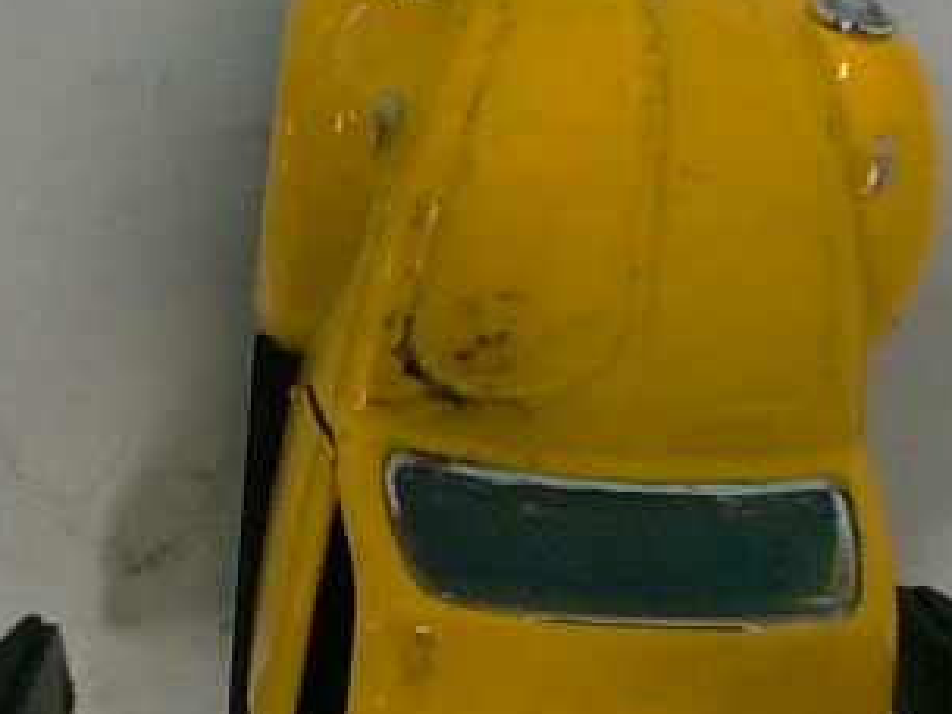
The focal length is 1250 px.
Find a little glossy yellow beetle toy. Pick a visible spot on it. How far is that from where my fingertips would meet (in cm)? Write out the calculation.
Where the fingertips would meet: pixel (415, 630), depth ≈ 10.0 cm
Little glossy yellow beetle toy: pixel (599, 217), depth ≈ 7.6 cm
Forward = object depth − fingertip depth = 7.6 − 10.0 = -2.4 cm
Right of the fingertips ≈ 0.9 cm
Down from the fingertips ≈ -3.1 cm
Distance = √(forward² + right² + down²) = √((-2.4)² + 0.9² + (-3.1)²) = 4.0 cm
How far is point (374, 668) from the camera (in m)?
0.07
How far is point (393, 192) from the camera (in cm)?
7.8
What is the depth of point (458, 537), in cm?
7.4
